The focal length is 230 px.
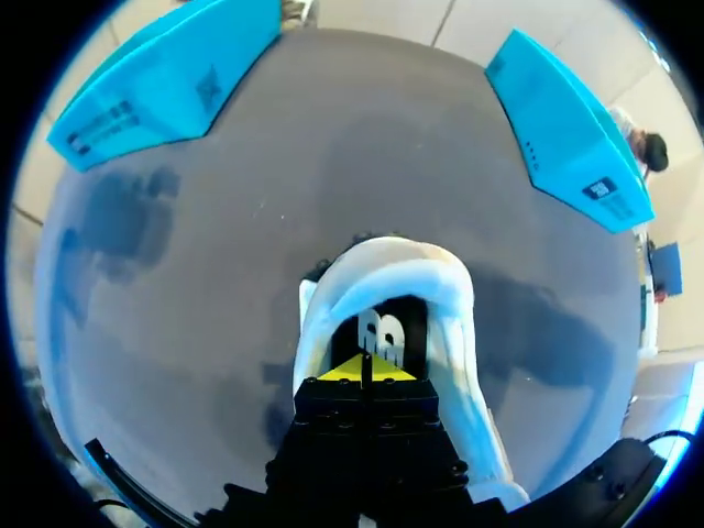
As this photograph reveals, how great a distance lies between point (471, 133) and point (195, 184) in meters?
0.32

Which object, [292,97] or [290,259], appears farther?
[292,97]

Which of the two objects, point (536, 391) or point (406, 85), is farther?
point (406, 85)

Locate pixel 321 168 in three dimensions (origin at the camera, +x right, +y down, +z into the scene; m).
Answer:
(-0.041, -0.091, 0.190)

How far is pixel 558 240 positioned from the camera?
0.773 feet

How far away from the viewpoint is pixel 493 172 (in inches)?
9.03

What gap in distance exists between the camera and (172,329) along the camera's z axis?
0.14m

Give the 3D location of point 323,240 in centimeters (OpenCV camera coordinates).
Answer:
(-3.5, -2.4, 18.0)

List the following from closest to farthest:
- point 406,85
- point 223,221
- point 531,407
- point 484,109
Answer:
point 223,221 < point 531,407 < point 406,85 < point 484,109

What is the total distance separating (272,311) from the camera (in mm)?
163

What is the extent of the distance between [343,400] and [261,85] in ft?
1.09

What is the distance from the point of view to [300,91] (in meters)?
0.20

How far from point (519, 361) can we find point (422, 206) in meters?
0.19

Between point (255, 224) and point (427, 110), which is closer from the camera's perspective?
point (255, 224)

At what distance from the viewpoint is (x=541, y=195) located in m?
0.24

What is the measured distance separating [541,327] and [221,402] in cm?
33.2

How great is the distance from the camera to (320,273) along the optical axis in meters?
0.17

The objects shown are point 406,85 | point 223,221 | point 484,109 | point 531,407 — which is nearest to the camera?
point 223,221

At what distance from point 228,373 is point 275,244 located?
0.369 feet

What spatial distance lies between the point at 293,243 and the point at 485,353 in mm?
197

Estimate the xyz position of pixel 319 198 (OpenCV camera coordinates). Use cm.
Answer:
(-4.0, -6.0, 18.5)

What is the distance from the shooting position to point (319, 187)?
0.19m

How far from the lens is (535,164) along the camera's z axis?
0.759 ft
